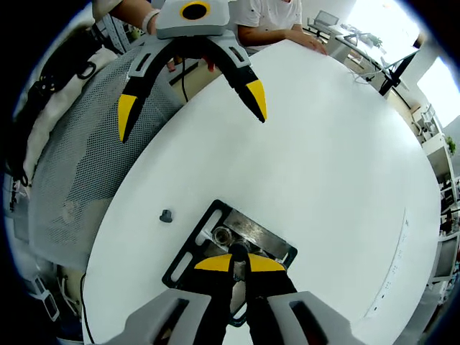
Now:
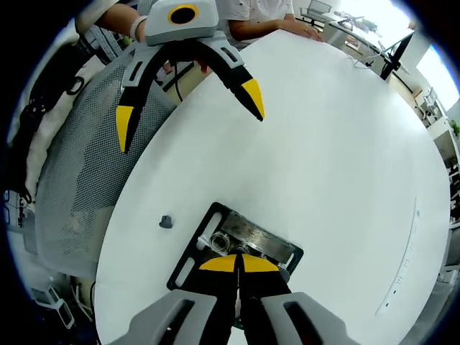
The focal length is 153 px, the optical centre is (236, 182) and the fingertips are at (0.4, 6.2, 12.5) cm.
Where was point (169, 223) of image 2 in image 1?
[169, 218]
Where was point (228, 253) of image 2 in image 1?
[228, 248]
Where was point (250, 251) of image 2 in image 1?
[250, 246]
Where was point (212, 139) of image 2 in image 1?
[215, 139]
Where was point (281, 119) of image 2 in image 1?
[282, 123]
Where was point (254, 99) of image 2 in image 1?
[258, 100]
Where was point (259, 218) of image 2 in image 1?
[258, 217]
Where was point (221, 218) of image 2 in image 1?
[222, 215]
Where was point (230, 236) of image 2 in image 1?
[232, 231]
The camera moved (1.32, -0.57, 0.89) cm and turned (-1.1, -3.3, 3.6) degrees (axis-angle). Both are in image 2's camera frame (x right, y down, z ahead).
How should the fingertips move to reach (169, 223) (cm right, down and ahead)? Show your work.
In image 1: (169, 218)
Lens distortion: small
Without the rotation = (169, 218) rotated by (1.1, 3.3, -3.6) degrees = (182, 218)
Disparity in x = 182 − 169 = 13 px
Pixels from centre = 182 − 236 = -54 px
Depth = (focal length × move right − pixels from centre × move ahead) / disparity = (153 × 1.32 − (-54) × 0.89) / 13 = (201.96 − (-48.06)) / 13 = 250.02 / 13 = 19.2 cm
Right of the camera ≈ -9.2 cm
Down from the camera ≈ 5.7 cm
Offset = (right, down, depth) − fingertips = (-9.2, 5.7, 19.2) − (0.4, 6.2, 12.5) = (-9.6, -0.5, 6.7) cm
Is that point where the fingertips would close? no
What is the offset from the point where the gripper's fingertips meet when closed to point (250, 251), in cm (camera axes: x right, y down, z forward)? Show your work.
In image 1: (250, 246)
Lens distortion: small
Without the rotation = (250, 246) rotated by (1.1, 3.3, -3.6) degrees = (263, 242)
Disparity in x = 263 − 250 = 13 px
Pixels from centre = 263 − 236 = 27 px
Depth = (focal length × move right − pixels from centre × move ahead) / disparity = (153 × 1.32 − 27 × 0.89) / 13 = (201.96 − 24.03) / 13 = 177.93 / 13 = 13.7 cm
Right of the camera ≈ 1.4 cm
Down from the camera ≈ 6.6 cm
Offset = (right, down, depth) − fingertips = (1.4, 6.6, 13.7) − (0.4, 6.2, 12.5) = (1.0, 0.4, 1.2) cm
Is that point where the fingertips would close? maybe
